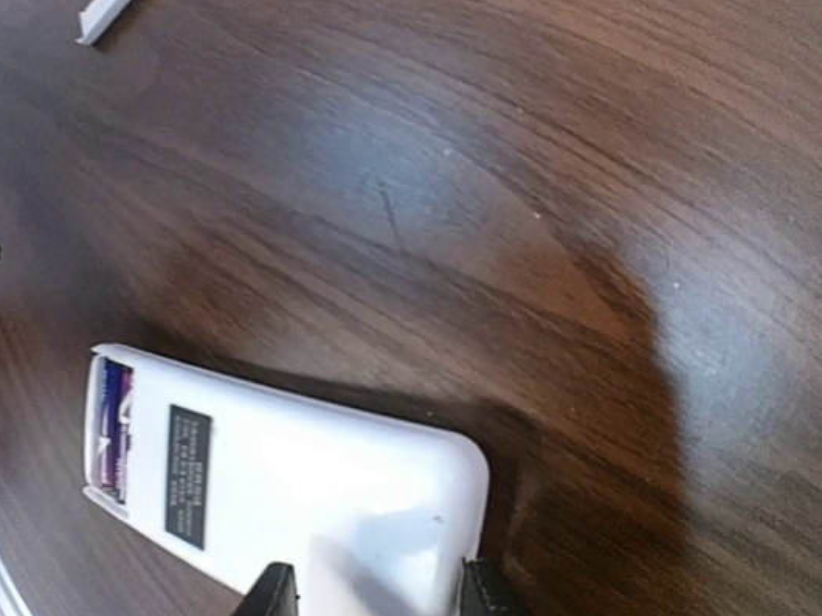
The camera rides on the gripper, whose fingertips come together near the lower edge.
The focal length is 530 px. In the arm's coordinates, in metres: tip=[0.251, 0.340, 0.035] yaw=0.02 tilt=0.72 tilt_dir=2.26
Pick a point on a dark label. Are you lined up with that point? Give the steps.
Dark label: at (188, 425)
Going straight down, the gripper lands at: (392, 578)
Error right in the image ≈ -0.057 m
Error up in the image ≈ 0.029 m
Image right, in the arm's axes = (cos(yaw), sin(yaw)) = (cos(0.02), sin(0.02)) = (1.000, 0.020)
Image up, in the arm's axes = (-sin(yaw), cos(yaw)) = (-0.020, 1.000)
Move = error right · image right + error up · image up = -0.057 · (1.000, 0.020) + 0.029 · (-0.020, 1.000) = (-0.058, 0.028) m
New position = tip + move = (0.251, 0.340) + (-0.058, 0.028) = (0.193, 0.368) m
Distance to move = √((-0.058)² + 0.028²) = 0.064 m
Lined up (within 0.02 m)? 0.064 ≥ 0.02, so no
